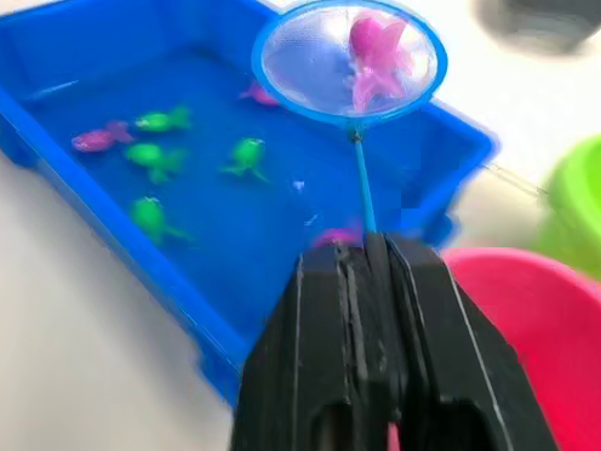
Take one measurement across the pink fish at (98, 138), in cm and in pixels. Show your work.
Actual size ≈ 3.7 cm
Endpoints: (73, 147), (127, 129)
Size in pixels = √((127 − 73)² + (147 − 129)²) = 57 px
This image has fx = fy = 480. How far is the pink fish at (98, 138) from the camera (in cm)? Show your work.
Distance = focal length × actual size / size in pixels = 480 × 3.7 / 57 = 31.2 cm
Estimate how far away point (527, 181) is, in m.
0.353
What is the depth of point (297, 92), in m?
0.183
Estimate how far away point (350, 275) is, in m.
0.072
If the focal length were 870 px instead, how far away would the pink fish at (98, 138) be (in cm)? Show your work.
Distance = focal length × actual size / size in pixels = 870 × 3.7 / 57 = 56.5 cm
